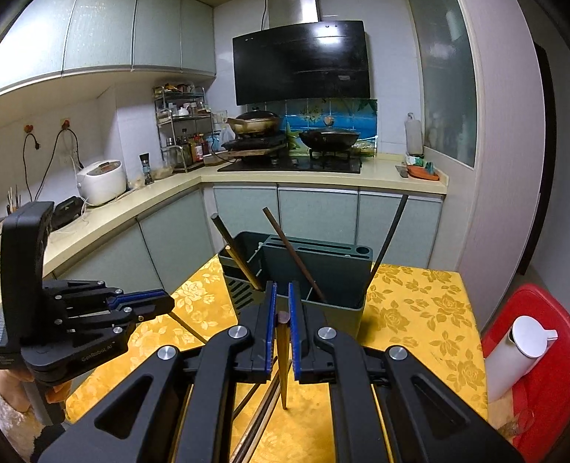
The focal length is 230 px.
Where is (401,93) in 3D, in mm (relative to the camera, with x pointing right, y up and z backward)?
(723, 851, -1080)

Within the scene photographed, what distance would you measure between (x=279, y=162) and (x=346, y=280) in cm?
102.6

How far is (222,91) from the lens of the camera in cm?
142.8

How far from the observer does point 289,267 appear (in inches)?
13.01

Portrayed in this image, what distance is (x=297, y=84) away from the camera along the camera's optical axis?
115.7 centimetres

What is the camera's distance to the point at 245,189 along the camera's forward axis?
109.2cm

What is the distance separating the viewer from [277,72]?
1.147 metres

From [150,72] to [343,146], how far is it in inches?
45.73

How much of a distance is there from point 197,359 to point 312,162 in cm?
120.6

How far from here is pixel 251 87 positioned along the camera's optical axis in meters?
1.239

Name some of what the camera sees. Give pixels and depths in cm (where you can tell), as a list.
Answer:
- red chair [556, 379]
- holder [321, 271]: 31.4 cm

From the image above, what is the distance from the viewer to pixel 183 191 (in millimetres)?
1047

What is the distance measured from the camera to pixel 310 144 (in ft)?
3.550

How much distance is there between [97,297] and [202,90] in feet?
5.634

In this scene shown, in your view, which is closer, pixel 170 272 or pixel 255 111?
pixel 170 272

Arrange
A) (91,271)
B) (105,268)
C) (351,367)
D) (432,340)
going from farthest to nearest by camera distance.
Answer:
(105,268) > (91,271) > (432,340) > (351,367)

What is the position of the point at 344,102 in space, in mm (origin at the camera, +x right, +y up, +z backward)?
(374, 808, -1236)
